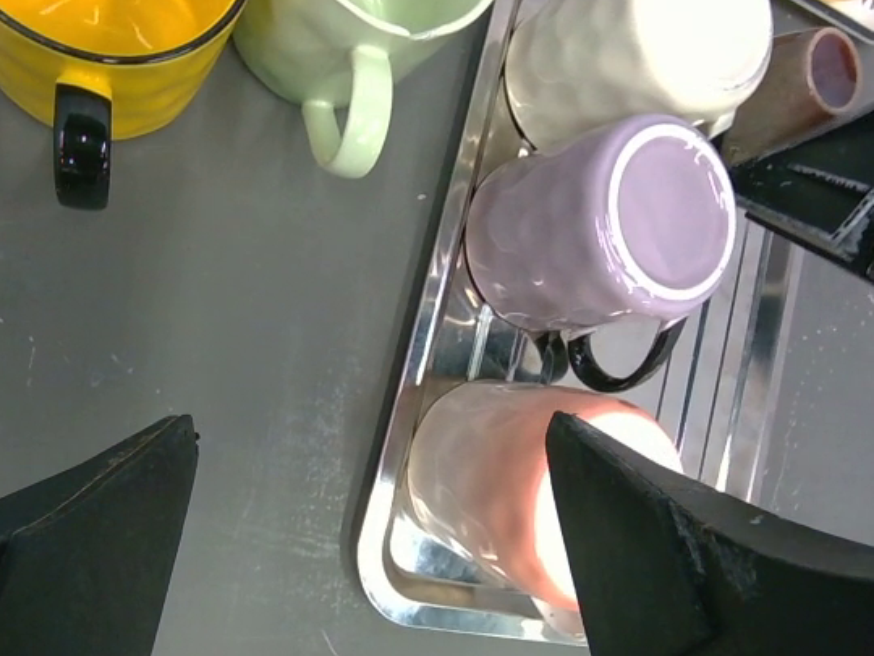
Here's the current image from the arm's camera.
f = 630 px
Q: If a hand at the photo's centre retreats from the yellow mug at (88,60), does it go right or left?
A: right
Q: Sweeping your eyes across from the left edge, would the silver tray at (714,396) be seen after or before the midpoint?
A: after
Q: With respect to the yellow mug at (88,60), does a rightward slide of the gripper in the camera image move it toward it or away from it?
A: away from it
